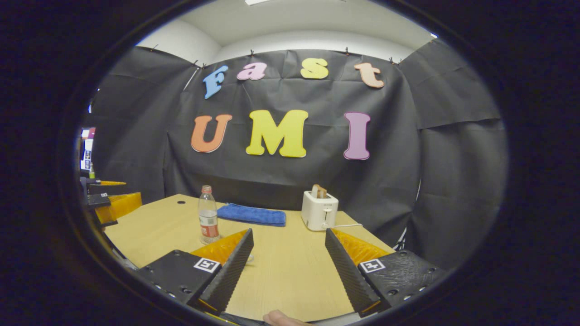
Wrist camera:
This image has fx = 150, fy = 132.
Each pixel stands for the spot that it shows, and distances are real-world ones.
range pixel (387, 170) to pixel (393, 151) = 13 cm
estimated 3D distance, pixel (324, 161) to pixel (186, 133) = 98 cm
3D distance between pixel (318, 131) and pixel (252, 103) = 48 cm
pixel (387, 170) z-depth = 75 cm
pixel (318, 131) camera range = 80 cm
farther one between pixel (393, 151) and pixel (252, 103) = Pixel (252, 103)
